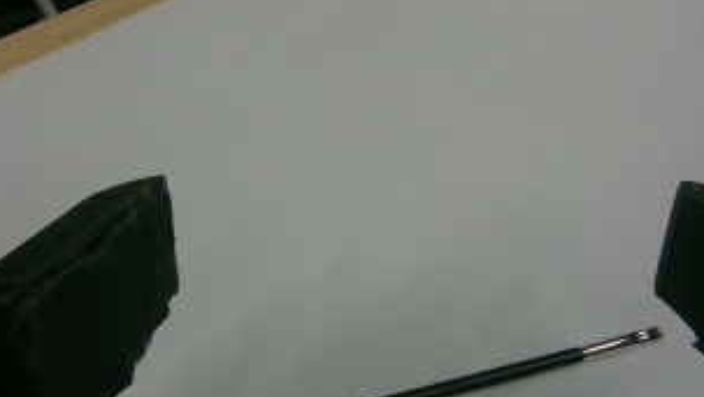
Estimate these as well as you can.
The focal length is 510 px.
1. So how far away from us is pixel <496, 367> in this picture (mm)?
200 mm
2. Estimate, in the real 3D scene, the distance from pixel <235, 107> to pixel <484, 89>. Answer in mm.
155 mm
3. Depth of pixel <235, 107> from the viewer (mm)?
316 mm
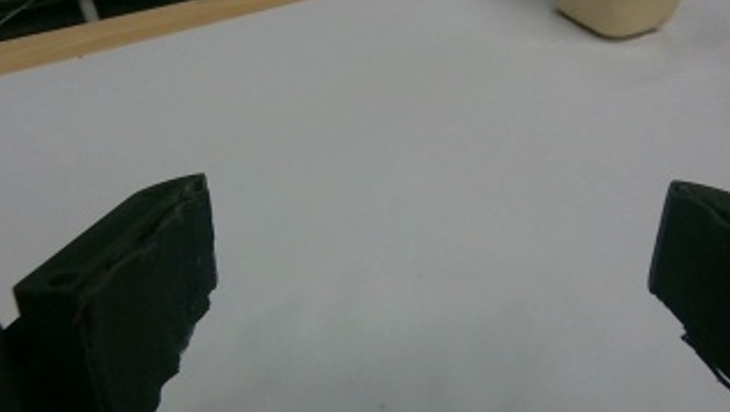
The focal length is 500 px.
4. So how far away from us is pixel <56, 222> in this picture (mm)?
247 mm
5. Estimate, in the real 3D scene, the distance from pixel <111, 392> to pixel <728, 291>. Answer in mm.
89 mm
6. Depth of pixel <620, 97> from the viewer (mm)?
343 mm
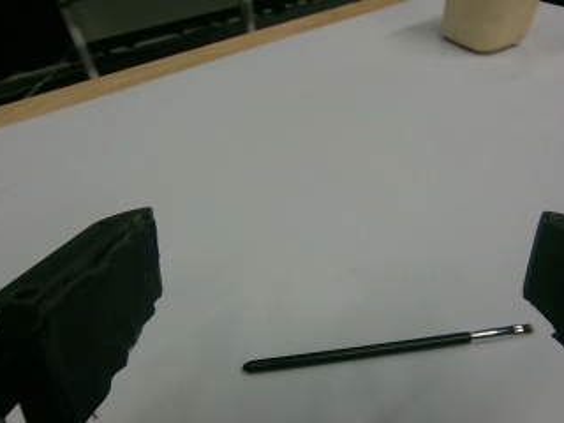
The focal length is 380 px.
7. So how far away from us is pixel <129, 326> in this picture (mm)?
79 mm
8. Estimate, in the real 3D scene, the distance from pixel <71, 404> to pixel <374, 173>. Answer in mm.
259 mm
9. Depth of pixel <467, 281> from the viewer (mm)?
217 mm
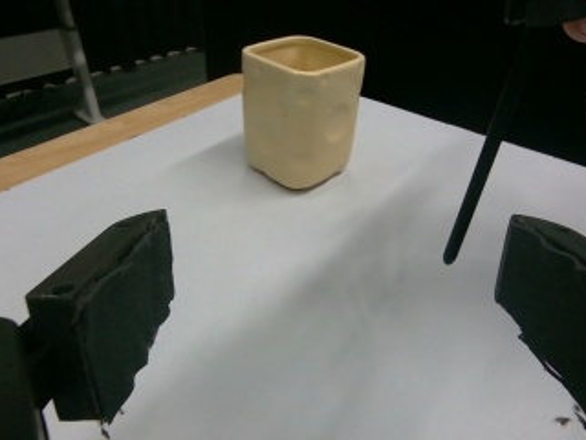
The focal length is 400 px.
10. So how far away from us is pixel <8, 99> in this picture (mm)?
1853 mm
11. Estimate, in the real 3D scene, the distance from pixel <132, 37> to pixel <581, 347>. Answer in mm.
2516 mm
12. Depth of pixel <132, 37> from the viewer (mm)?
2174 mm
